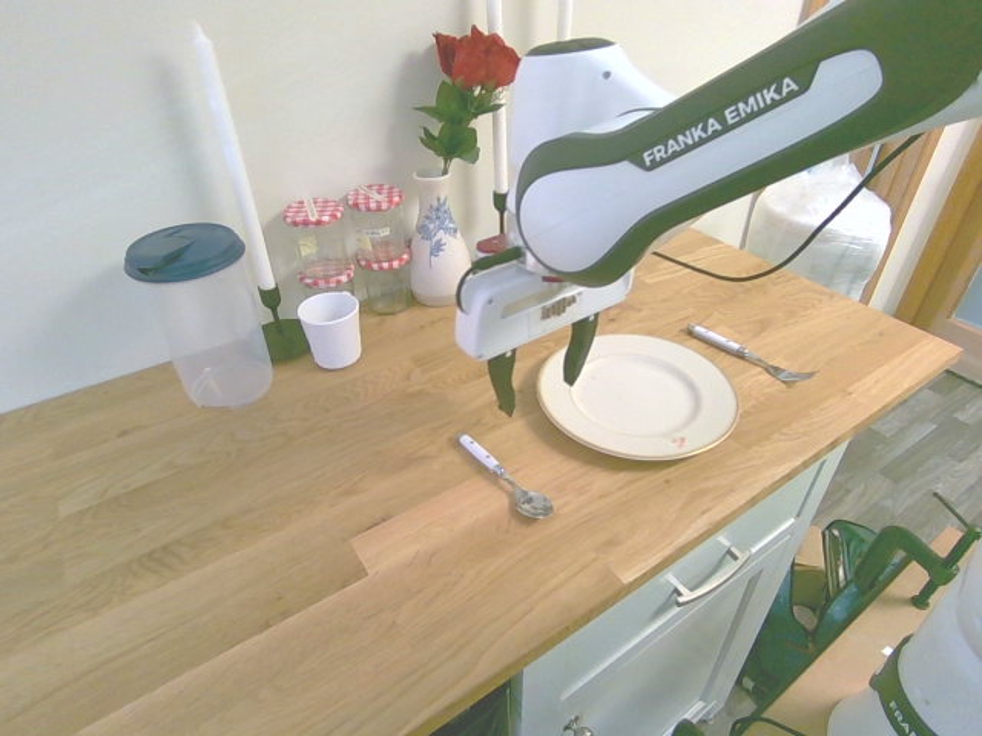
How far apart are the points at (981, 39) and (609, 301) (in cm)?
38.5
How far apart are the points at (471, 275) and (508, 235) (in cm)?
5.2
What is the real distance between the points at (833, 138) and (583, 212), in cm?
13.2
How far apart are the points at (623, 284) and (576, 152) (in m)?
0.275
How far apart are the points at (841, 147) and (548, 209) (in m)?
0.158
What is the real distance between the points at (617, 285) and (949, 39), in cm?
37.2
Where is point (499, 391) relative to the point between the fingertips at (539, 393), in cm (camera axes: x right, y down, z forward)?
-4.4, -0.3, -3.2
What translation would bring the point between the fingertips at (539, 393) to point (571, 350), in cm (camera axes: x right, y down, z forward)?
3.4, -4.7, -0.8
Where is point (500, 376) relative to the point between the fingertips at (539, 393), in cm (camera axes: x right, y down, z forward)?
-4.3, -1.9, -5.9
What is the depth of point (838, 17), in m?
0.267
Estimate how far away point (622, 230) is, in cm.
36.0
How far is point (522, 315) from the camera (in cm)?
55.5
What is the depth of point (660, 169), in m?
0.333
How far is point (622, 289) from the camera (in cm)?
62.0
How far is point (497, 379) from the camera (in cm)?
61.9
